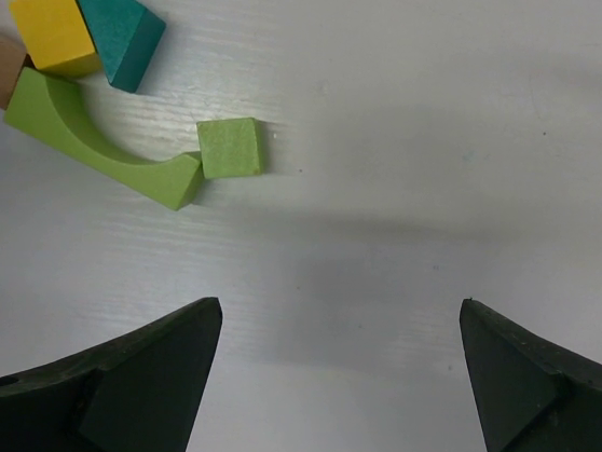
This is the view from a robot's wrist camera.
Which side of the yellow cube @ (x=51, y=26) do I put my fingers on to slide it closer to the gripper, left or right, in the camera view?
Left.
Is the yellow cube @ (x=51, y=26)'s center x pixel coordinate greater than the small green cube @ (x=229, y=142)'s?
No.
In top-left-origin pixel coordinates, is the y of the small green cube @ (x=229, y=142) minus the y of the yellow cube @ (x=51, y=26) negative or positive?
Positive.
